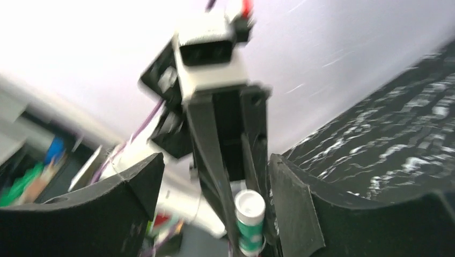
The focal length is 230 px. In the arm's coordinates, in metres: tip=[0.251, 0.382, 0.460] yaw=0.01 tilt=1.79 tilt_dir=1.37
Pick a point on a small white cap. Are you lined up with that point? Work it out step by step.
Small white cap: at (250, 203)
Spot straight below the gripper: (251, 186)
Offset right in the image ≈ -0.004 m
Offset up in the image ≈ -0.012 m
Image right, in the arm's axes = (cos(yaw), sin(yaw)) = (cos(0.01), sin(0.01)) = (1.000, 0.010)
Image up, in the arm's axes = (-sin(yaw), cos(yaw)) = (-0.010, 1.000)
Move = offset right * image right + offset up * image up = -0.004 * (1.000, 0.010) + (-0.012) * (-0.010, 1.000) = (-0.004, -0.012) m
Target = tip + move = (0.251, 0.382) + (-0.004, -0.012) = (0.247, 0.370) m
Length of the move = sqrt((-0.004)^2 + (-0.012)^2) = 0.013 m
Lined up (within 0.02 m)? 0.013 < 0.02, so yes
